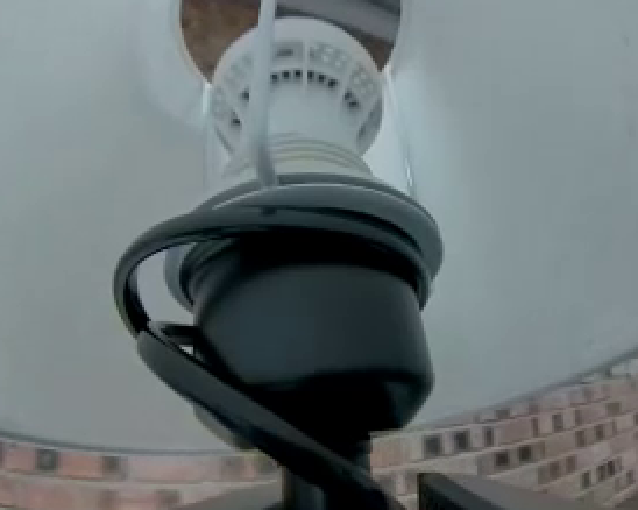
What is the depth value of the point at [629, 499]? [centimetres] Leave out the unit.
66.4
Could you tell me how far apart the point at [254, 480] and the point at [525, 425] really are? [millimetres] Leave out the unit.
633
